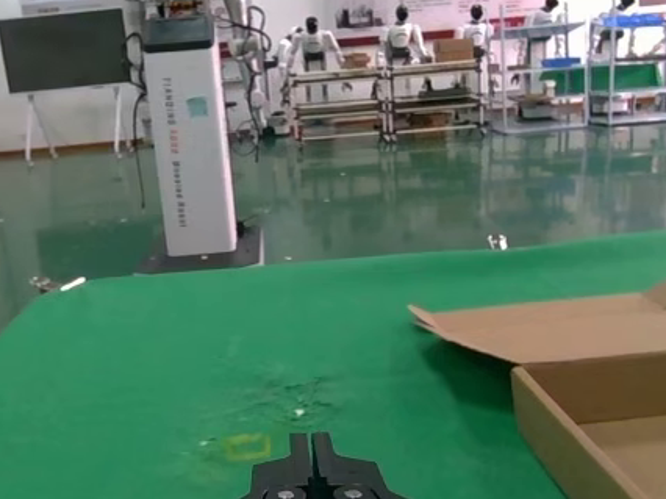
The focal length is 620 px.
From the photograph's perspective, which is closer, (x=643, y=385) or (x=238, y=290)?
(x=643, y=385)

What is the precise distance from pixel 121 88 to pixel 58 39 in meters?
0.785

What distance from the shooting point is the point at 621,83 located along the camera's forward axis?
5.822m

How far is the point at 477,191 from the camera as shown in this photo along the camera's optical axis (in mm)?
4052

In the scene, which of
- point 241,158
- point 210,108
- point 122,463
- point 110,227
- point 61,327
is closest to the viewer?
point 122,463

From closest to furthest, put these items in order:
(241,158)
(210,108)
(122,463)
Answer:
(122,463)
(210,108)
(241,158)

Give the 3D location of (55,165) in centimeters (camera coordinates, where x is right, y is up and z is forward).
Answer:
(-271.5, 82.5, 572.6)

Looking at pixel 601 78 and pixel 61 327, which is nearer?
pixel 61 327

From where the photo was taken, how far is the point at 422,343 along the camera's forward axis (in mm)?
685

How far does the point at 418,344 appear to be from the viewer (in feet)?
2.232

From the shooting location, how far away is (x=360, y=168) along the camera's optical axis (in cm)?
486.3

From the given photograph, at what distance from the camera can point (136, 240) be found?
3.642m

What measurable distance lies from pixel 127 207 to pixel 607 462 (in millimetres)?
4301

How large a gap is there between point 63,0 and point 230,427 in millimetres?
6822

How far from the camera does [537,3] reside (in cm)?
654.9

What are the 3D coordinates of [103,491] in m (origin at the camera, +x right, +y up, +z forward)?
(-0.177, -0.188, 0.465)

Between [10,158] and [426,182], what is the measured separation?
4438 millimetres

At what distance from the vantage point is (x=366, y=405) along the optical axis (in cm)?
56.7

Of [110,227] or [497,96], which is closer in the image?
[110,227]

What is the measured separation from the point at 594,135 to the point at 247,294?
521.3 centimetres

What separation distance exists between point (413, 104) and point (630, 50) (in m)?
2.075

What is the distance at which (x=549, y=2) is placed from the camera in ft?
20.847

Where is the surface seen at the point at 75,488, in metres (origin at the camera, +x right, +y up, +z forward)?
(-0.202, -0.188, 0.469)
